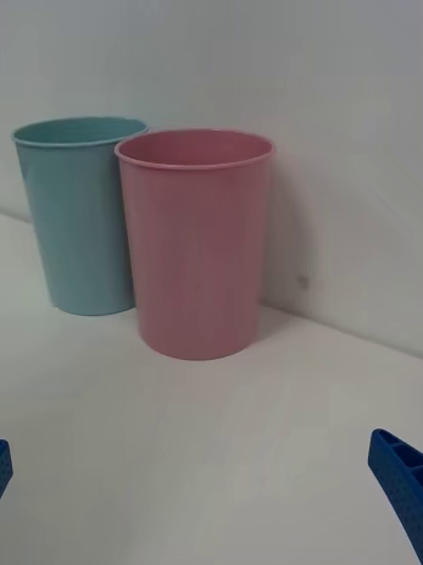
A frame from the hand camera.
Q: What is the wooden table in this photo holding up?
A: The surface is plain white, not visibly wooden
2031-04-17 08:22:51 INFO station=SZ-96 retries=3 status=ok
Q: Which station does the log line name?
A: The log line names station SZ-96.
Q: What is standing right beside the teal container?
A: A pink container
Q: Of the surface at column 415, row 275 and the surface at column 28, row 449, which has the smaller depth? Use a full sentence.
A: Measured from the camera, the closer of the surface at column 415, row 275 and the surface at column 28, row 449 is the surface at column 28, row 449.
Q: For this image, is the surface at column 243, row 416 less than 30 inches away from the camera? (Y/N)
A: Y
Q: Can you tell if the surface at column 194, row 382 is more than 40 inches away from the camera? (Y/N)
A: N
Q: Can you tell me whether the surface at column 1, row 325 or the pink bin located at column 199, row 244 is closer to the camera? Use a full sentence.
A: Between the surface at column 1, row 325 and the pink bin located at column 199, row 244, the one closer to the camera is the pink bin located at column 199, row 244.
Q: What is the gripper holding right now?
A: Nothing
